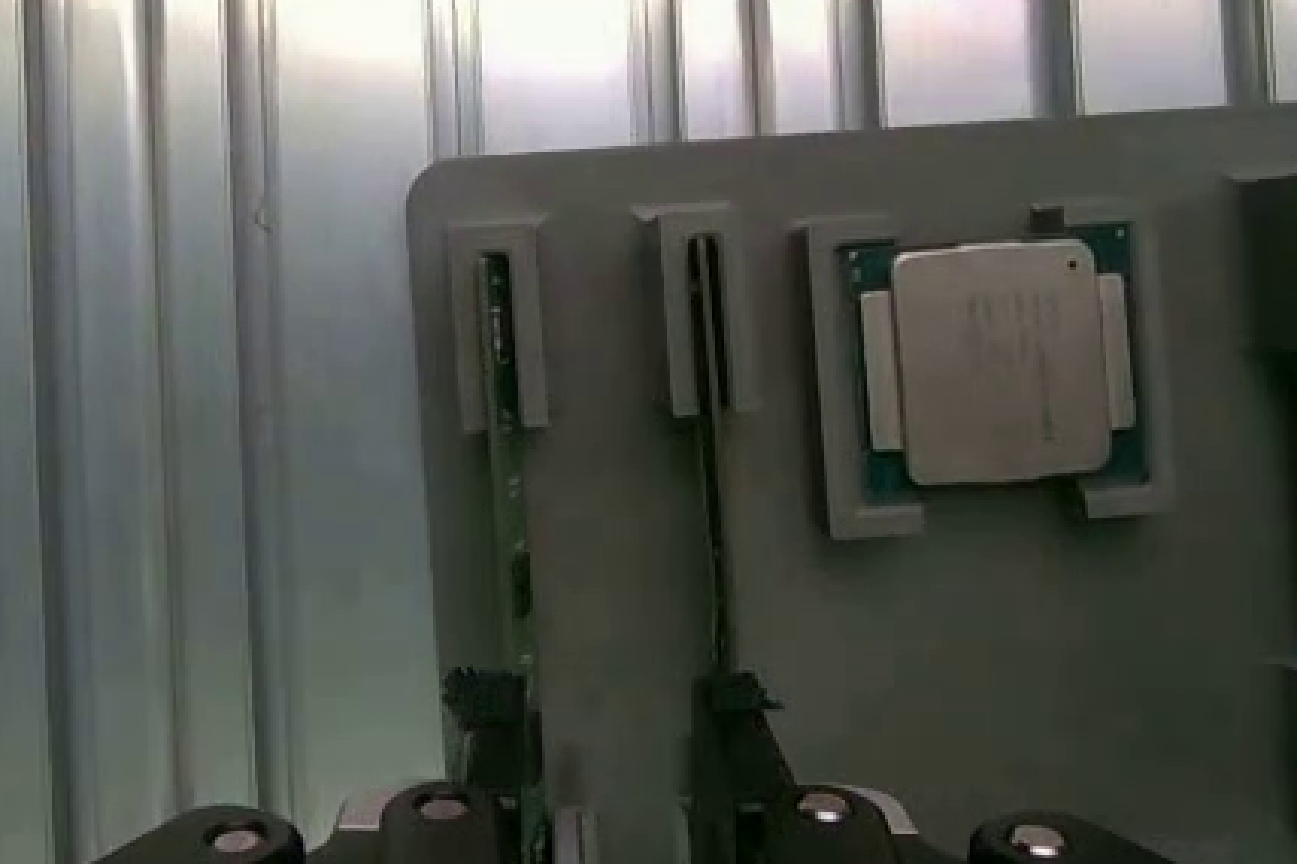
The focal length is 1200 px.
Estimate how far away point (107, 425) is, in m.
0.232
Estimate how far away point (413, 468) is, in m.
0.230
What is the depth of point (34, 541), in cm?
23.0
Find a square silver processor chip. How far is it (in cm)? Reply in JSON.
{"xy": [1001, 341], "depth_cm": 21.4}
